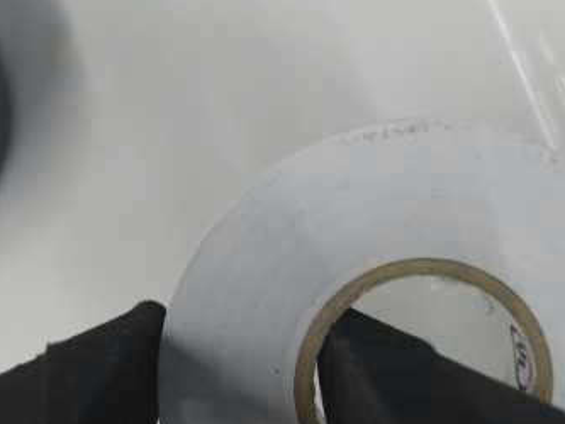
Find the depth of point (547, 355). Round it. about 15 centimetres
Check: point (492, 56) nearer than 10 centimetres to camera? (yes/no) no
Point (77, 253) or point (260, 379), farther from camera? point (77, 253)
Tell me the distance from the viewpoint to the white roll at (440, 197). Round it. about 15 centimetres
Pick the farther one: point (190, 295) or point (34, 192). point (34, 192)
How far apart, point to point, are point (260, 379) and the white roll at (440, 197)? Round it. about 4 centimetres
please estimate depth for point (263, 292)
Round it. about 15 centimetres
